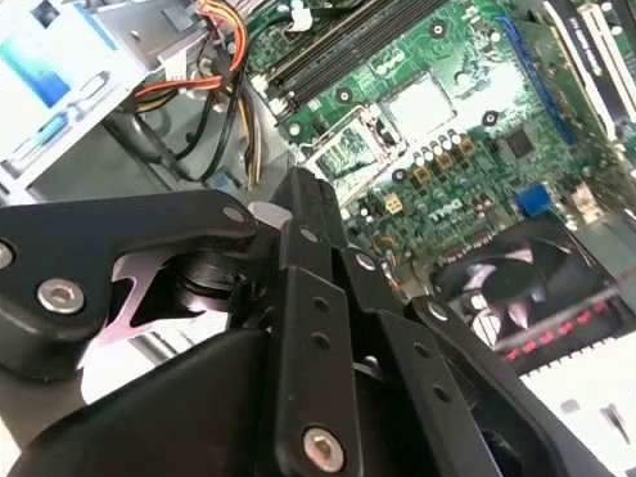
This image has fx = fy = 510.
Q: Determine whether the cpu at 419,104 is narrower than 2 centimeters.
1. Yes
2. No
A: 2
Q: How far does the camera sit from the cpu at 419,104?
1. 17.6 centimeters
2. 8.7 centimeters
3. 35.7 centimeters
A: 3
